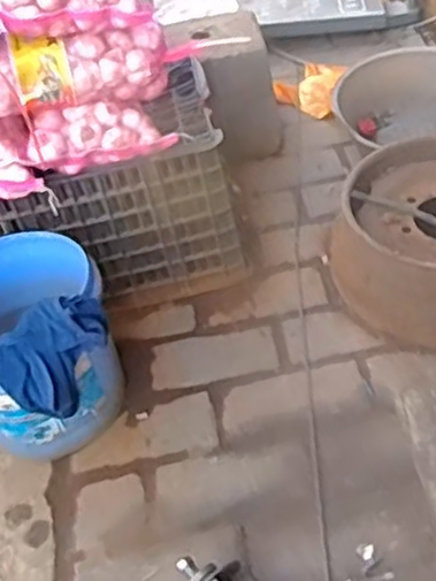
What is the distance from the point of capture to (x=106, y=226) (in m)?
1.40

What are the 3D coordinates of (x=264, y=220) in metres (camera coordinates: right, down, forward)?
(0.100, -0.153, 1.678)

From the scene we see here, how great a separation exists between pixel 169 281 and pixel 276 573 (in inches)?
24.25

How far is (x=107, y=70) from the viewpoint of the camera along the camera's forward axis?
4.024 ft

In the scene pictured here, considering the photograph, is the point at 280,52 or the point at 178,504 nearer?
the point at 178,504

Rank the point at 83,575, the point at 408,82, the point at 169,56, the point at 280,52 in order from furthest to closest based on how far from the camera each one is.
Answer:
the point at 280,52
the point at 408,82
the point at 169,56
the point at 83,575

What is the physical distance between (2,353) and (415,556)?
62.4 cm

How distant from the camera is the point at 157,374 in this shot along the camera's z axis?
54.83 inches

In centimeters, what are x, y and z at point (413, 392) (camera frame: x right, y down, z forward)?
(29.8, 15.5, 118.1)

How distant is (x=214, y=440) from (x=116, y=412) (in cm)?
17.6

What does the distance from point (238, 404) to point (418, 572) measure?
40.2cm

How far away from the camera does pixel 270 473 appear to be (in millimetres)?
1219

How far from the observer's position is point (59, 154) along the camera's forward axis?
4.201 feet

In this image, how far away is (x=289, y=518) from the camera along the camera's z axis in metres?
1.16

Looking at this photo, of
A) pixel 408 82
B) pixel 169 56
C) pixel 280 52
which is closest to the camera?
pixel 169 56

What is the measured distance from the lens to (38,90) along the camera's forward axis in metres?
1.22

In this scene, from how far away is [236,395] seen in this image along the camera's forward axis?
1.34m

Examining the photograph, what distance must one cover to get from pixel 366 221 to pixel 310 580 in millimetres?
622

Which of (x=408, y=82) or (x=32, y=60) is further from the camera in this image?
(x=408, y=82)

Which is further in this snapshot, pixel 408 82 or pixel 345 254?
pixel 408 82

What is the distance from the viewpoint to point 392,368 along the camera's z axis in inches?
51.69

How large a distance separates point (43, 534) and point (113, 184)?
56.3cm

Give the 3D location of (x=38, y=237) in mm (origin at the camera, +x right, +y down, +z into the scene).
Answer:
(-282, -86, 1263)
